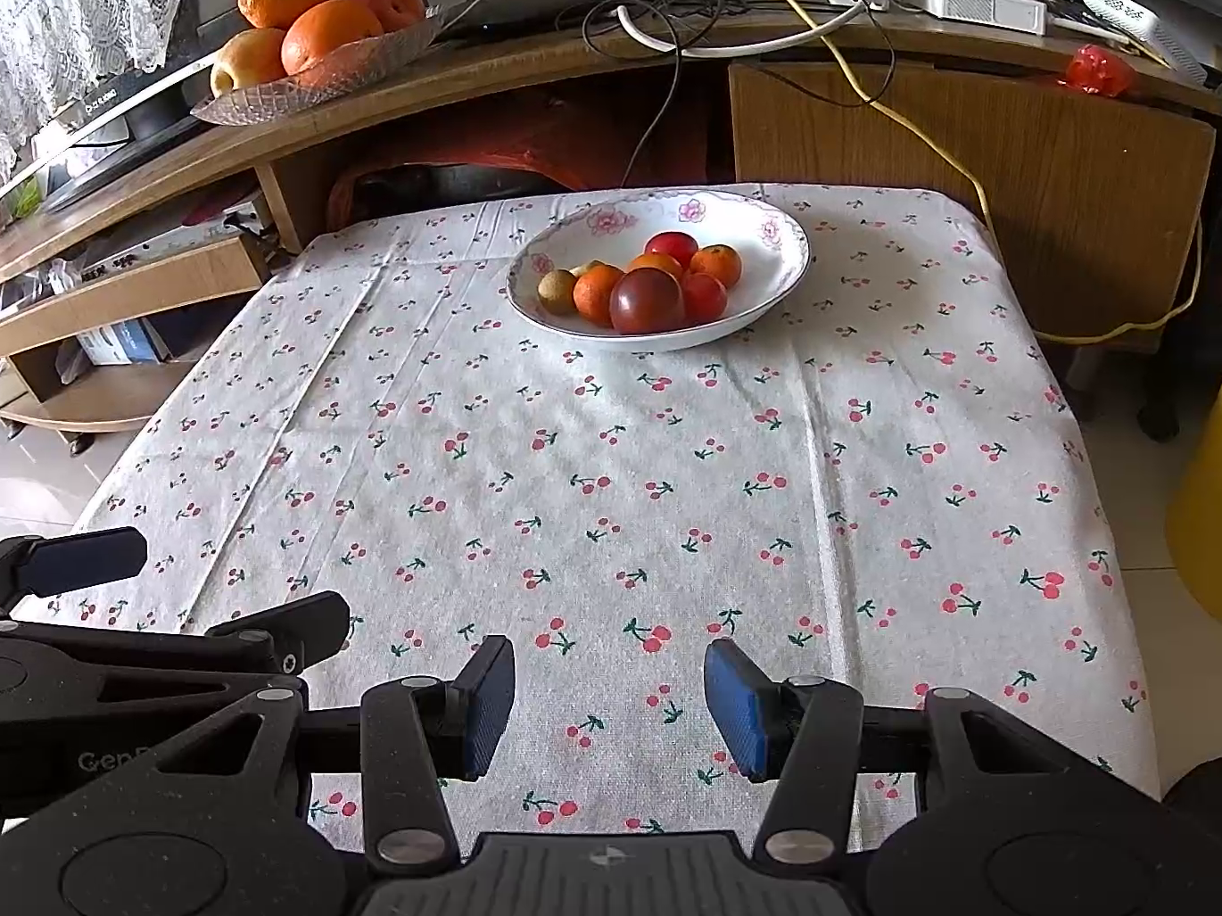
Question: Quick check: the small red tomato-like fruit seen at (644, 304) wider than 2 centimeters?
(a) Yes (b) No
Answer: a

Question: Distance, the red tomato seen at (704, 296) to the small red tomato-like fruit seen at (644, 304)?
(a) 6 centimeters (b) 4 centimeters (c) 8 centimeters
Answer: b

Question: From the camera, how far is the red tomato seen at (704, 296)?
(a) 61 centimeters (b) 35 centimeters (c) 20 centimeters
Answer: b

